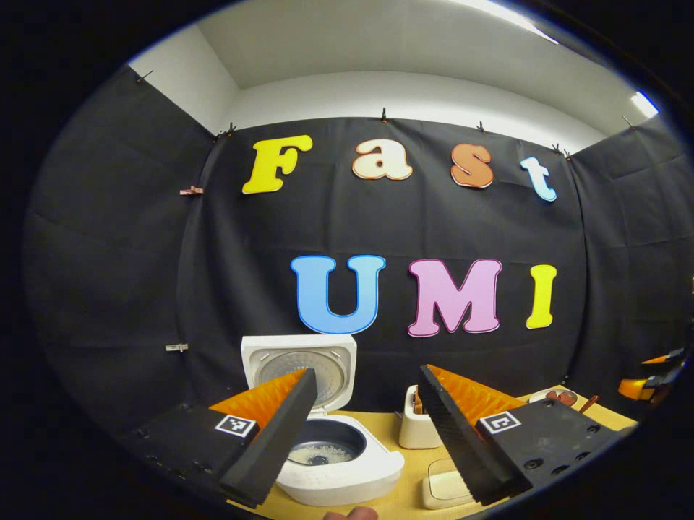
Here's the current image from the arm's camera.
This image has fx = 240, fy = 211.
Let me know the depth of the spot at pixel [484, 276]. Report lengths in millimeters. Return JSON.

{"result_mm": 721}

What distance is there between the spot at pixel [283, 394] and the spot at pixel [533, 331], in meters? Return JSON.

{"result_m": 0.975}

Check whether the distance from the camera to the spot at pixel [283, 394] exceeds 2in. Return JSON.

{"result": true}

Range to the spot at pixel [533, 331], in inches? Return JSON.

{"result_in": 25.8}

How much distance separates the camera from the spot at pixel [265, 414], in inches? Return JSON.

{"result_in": 3.2}

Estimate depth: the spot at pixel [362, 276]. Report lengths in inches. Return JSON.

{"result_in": 30.6}

